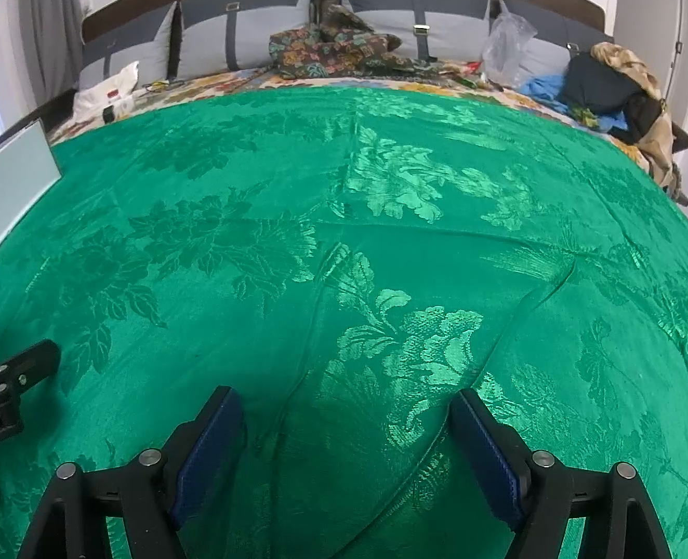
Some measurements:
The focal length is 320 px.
Input: What distance is the green floral damask bedspread at (397,197) from the camera at?
(A) 13 cm
(B) 21 cm
Output: (B)
Input: Depth of the point at (465,213) from the viewer?
(A) 20 cm
(B) 8 cm
(C) 13 cm
(D) 5 cm
Output: (A)
Input: Which is at less depth: the point at (122,160) or the point at (374,387)?
(A) the point at (374,387)
(B) the point at (122,160)
Output: (A)
